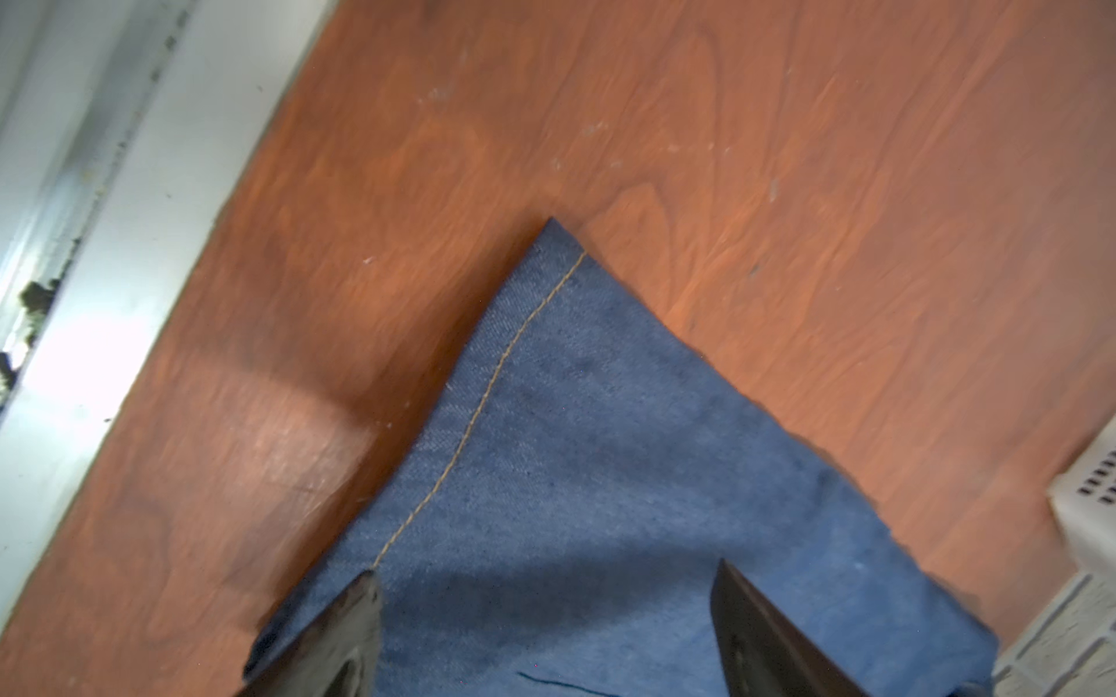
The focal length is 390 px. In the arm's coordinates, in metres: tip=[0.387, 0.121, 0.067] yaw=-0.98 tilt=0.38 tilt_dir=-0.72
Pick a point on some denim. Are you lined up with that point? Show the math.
Denim: pixel (594, 470)
Spot straight below the gripper: (498, 479)
Error right in the picture ~ 0.037 m
Error up in the picture ~ -0.006 m (as if seen from straight overhead; perspective puts the point's pixel above the landing spot)
Picture right, in the arm's axes = (cos(yaw), sin(yaw)) = (cos(-0.98), sin(-0.98)) = (0.557, -0.830)
Picture up, in the arm's axes = (-sin(yaw), cos(yaw)) = (0.830, 0.557)
Move = error right * picture right + error up * picture up = 0.037 * (0.557, -0.830) + (-0.006) * (0.830, 0.557) = (0.016, -0.034) m
New position = tip + move = (0.387, 0.121) + (0.016, -0.034) = (0.403, 0.087) m
Distance to move = sqrt(0.016**2 + (-0.034)**2) = 0.038 m
Lined up (within 0.02 m)? 0.038 >= 0.02, so no
